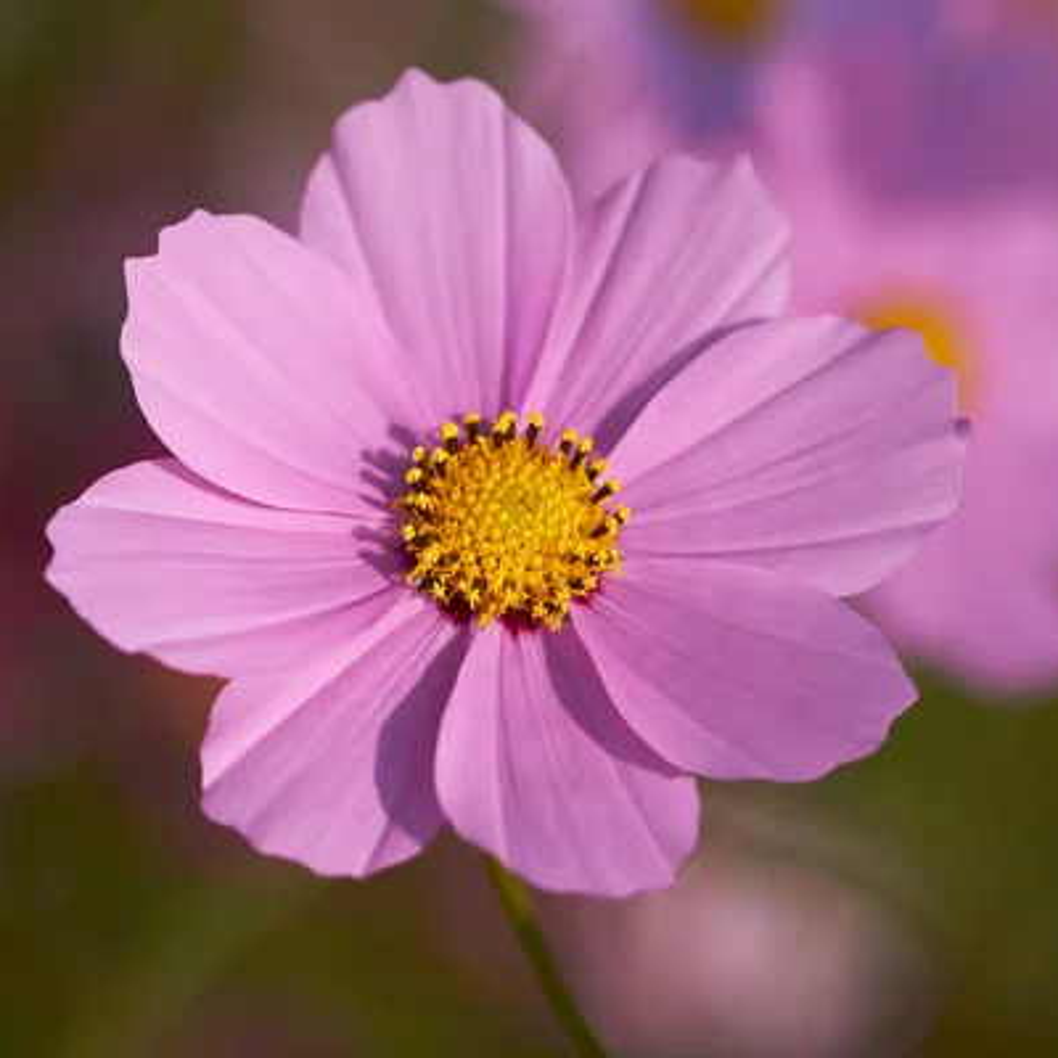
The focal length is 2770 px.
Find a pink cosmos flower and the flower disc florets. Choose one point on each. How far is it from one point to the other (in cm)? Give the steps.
Pink cosmos flower: at (501, 501), depth ≈ 23.5 cm
Flower disc florets: at (509, 522), depth ≈ 23.5 cm
Offset in the image plane ≈ 0.2 cm
Depth offset = 23.5 − 23.5 = 0.0 cm
Total distance = √(offset in the image plane² + depth offset²) = √(0.2² + 0.0²) = 0.2 cm
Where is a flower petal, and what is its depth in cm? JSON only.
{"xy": [215, 572], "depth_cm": 21.7}
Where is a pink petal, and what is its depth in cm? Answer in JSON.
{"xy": [448, 234], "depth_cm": 23.4}
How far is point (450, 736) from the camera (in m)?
0.211
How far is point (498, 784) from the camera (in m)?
0.210
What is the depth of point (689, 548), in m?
0.233
